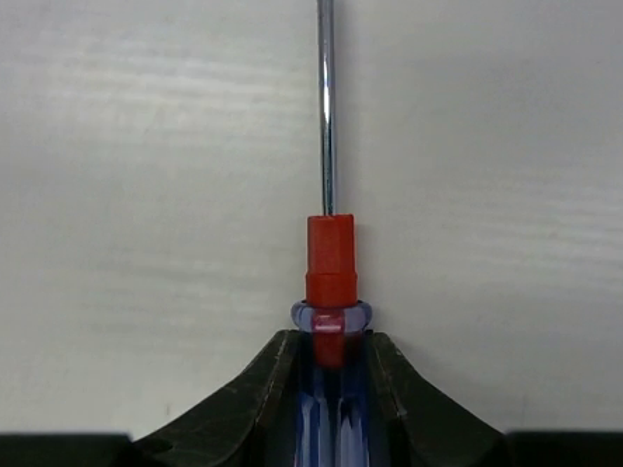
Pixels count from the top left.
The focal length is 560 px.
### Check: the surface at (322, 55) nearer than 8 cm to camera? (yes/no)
no

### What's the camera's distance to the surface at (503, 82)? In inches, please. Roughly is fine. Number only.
6

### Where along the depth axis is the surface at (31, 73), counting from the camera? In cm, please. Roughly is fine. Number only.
15

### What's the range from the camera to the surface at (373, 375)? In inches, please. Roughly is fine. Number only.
4

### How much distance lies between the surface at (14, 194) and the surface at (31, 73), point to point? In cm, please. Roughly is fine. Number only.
3

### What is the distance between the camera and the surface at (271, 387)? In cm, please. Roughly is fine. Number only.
10

